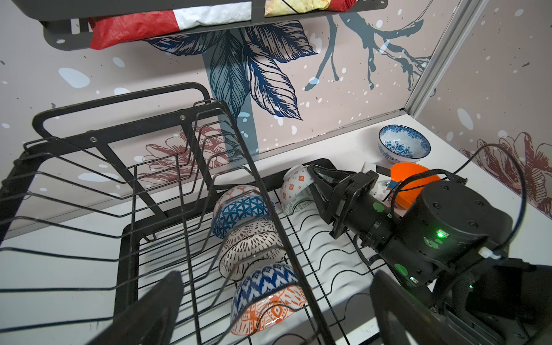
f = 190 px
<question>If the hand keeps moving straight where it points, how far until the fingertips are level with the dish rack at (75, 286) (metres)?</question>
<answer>0.152 metres in the pointing direction.</answer>
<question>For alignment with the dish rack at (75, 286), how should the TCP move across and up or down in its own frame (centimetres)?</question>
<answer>The gripper should go 34.7 centimetres to the left and 23.6 centimetres down.</answer>
